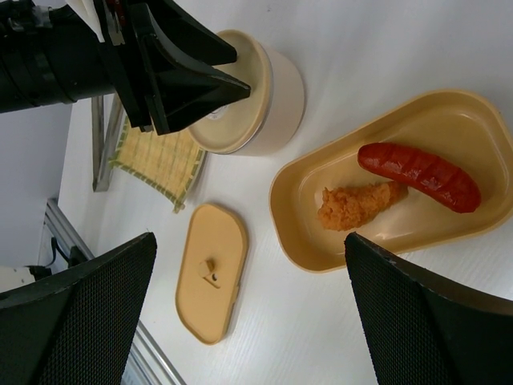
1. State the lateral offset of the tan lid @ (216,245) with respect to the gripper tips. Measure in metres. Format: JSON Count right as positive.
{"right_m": -0.047}
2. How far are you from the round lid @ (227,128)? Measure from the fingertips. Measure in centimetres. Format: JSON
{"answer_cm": 17.1}
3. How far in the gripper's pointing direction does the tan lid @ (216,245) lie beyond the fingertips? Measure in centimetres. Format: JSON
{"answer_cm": 13.0}
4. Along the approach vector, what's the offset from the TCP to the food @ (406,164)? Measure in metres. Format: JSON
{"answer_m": 0.086}
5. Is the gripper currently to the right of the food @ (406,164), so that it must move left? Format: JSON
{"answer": false}
